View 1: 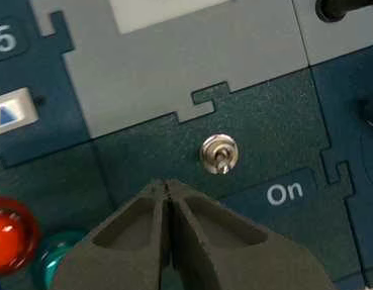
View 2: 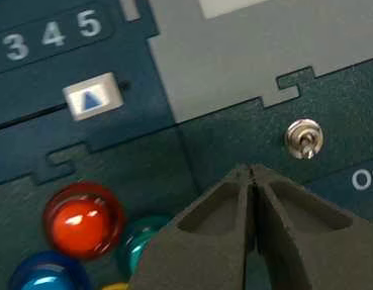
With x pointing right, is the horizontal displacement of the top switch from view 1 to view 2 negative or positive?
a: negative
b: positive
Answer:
b: positive
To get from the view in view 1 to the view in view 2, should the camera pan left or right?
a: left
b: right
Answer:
a: left
